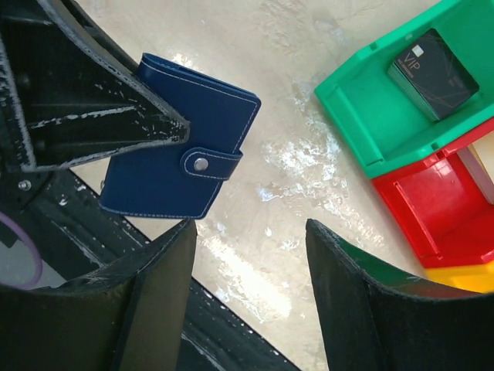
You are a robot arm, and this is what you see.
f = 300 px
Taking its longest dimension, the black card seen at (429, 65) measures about 0.086 metres.
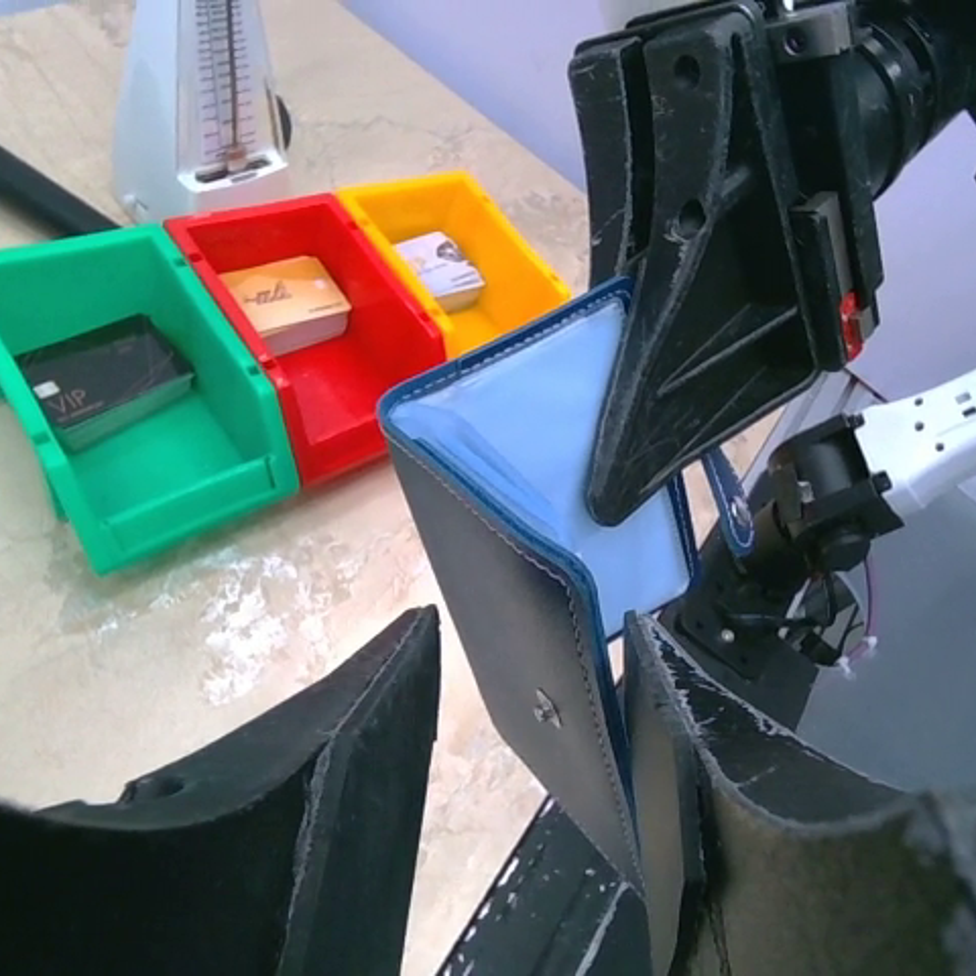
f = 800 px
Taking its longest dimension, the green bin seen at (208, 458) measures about 0.184 metres.
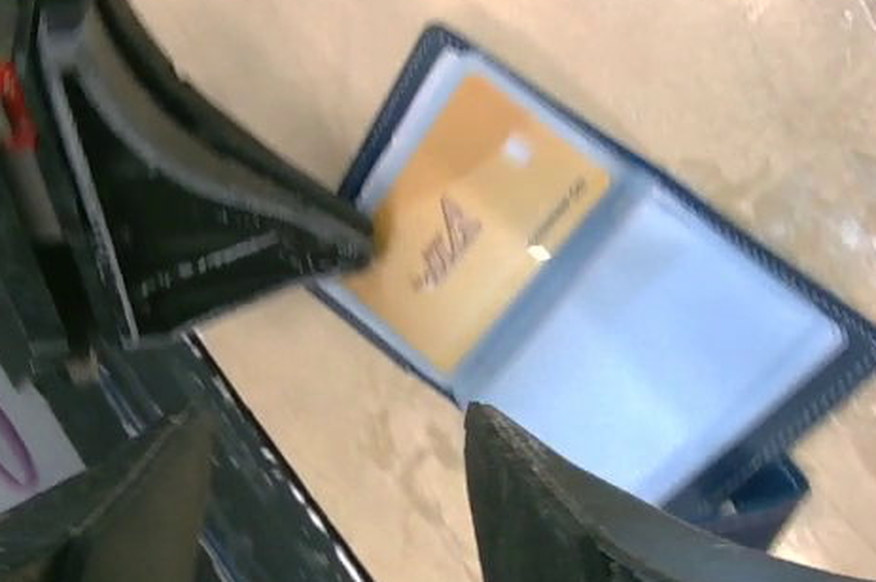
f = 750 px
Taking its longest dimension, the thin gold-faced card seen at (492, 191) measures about 0.084 metres.
